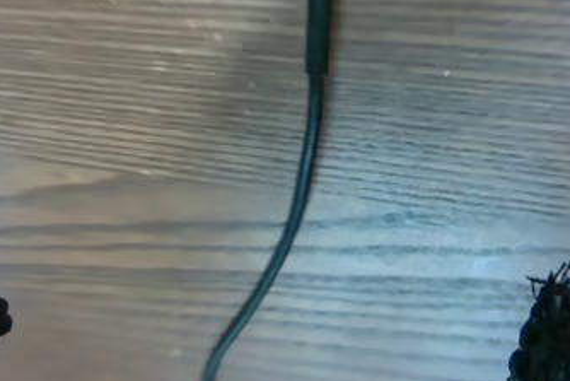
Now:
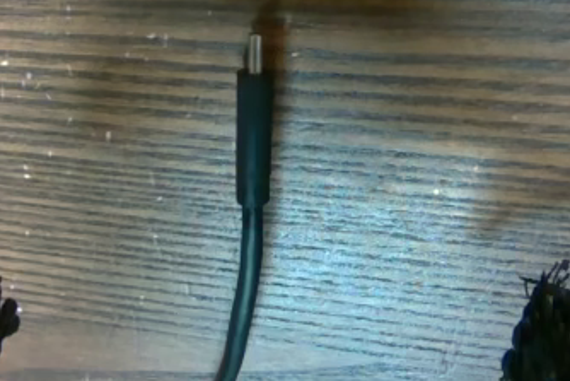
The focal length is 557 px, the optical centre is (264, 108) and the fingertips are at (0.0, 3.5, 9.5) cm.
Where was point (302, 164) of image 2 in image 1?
[351, 55]
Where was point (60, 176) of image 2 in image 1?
[181, 68]
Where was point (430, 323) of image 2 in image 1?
[445, 178]
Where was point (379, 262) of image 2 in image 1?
[406, 129]
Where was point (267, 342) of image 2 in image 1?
[324, 195]
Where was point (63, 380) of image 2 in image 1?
[174, 229]
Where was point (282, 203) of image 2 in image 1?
[337, 84]
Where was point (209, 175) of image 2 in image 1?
[287, 64]
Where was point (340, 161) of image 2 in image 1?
[377, 52]
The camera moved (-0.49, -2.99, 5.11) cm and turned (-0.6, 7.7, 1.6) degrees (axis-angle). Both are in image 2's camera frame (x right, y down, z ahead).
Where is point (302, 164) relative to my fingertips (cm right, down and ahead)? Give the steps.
Match in image 1: (351, 55)
Lens distortion: small
Corrected for the turn = (351, 55) rotated by (0.6, -7.7, -1.6) degrees = (274, 48)
Parallax in y = 48 - 164 = -116 px
Pixels from centre = 48 - 108 = -60 px
Depth = (focal length * move down - pixels from centre * move ahead) / parallax = (557 * (-2.99) - (-60) * 5.11) / (-116) = (-1665.43 - (-306.6)) / (-116) = -1358.83 / (-116) = 11.7 cm
Right of the camera = (x - centre x) * depth / focal length = (302 - 264) * 11.7 / 557 = 0.8 cm
Down from the camera = (y - centre y) * depth / focal length = (164 - 108) * 11.7 / 557 = 1.2 cm
Offset = (right, down, depth) - fingertips = (0.8, 1.2, 11.7) - (0.0, 3.5, 9.5) = (0.8, -2.3, 2.2) cm
Between the fingers? no
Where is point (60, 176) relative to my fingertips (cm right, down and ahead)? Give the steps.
Match in image 1: (181, 68)
Lens distortion: small
Corrected for the turn = (181, 68) rotated by (0.6, -7.7, -1.6) degrees = (101, 64)
Parallax in y = 64 - 176 = -112 px
Pixels from centre = 64 - 108 = -44 px
Depth = (focal length * move down - pixels from centre * move ahead) / parallax = (557 * (-2.99) - (-44) * 5.11) / (-112) = (-1665.43 - (-224.84)) / (-112) = -1440.59 / (-112) = 12.9 cm
Right of the camera = (x - centre x) * depth / focal length = (60 - 264) * 12.9 / 557 = -4.7 cm
Down from the camera = (y - centre y) * depth / focal length = (176 - 108) * 12.9 / 557 = 1.6 cm
Offset = (right, down, depth) - fingertips = (-4.7, 1.6, 12.9) - (0.0, 3.5, 9.5) = (-4.7, -1.9, 3.4) cm
Between the fingers? no
